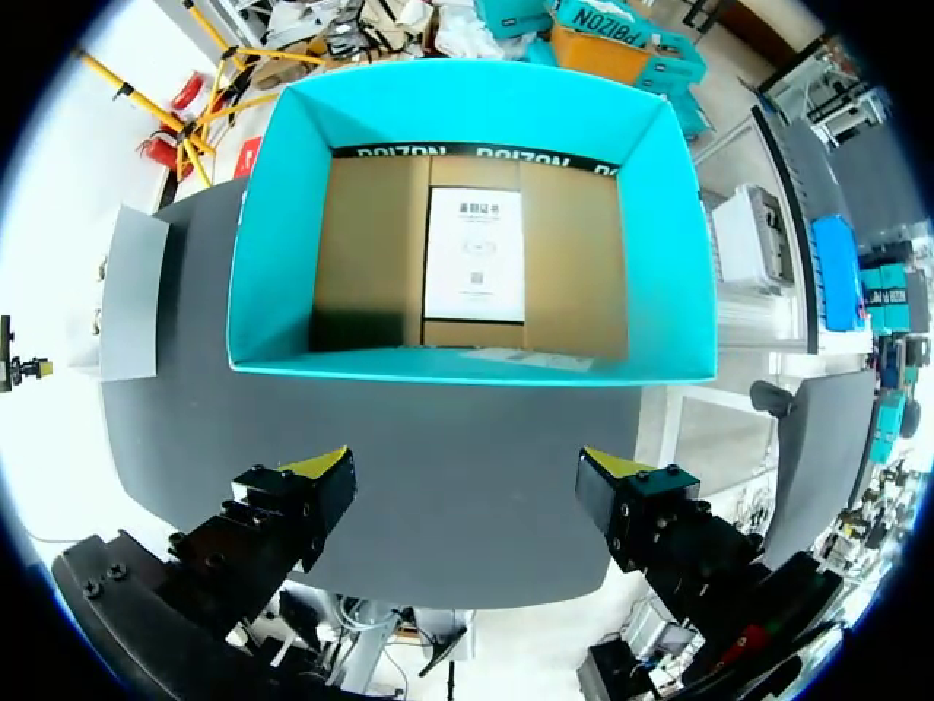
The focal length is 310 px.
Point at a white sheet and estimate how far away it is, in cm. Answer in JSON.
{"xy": [473, 257], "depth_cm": 34.6}
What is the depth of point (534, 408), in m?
0.351
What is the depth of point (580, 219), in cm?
34.3
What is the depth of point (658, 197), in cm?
25.6
